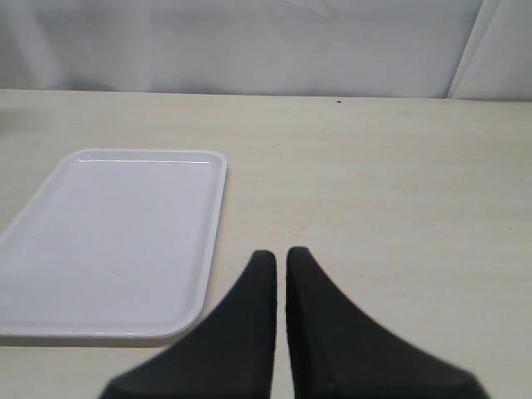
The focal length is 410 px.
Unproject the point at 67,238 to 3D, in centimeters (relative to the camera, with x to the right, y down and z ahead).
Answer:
(-19.7, 5.5, 41.0)

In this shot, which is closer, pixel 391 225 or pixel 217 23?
pixel 391 225

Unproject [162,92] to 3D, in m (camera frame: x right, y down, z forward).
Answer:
(-0.185, -0.162, 0.733)

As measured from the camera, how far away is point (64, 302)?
0.349 m

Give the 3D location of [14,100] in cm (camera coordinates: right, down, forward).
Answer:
(-41.3, -13.8, 68.4)

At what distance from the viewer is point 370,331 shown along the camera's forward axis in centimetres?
7.2

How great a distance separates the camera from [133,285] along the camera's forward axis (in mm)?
365

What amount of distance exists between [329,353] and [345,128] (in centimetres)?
57.7

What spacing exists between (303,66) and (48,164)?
41.5cm

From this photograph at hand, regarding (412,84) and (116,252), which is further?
(412,84)

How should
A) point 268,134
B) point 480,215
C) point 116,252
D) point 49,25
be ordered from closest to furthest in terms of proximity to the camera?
point 116,252 < point 480,215 < point 268,134 < point 49,25

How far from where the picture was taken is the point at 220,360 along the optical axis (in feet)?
0.199

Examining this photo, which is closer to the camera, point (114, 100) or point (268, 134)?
point (268, 134)

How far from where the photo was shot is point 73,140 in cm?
57.6

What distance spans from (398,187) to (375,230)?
89mm

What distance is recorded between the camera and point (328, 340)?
68 millimetres

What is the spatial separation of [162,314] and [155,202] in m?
0.154

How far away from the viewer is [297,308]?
0.298ft

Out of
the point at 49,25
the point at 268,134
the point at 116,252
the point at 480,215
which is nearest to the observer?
the point at 116,252

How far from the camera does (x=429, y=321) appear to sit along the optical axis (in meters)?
0.340

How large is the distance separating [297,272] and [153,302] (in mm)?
284

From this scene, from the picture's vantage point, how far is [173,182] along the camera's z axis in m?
0.494

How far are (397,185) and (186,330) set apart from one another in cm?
30.2
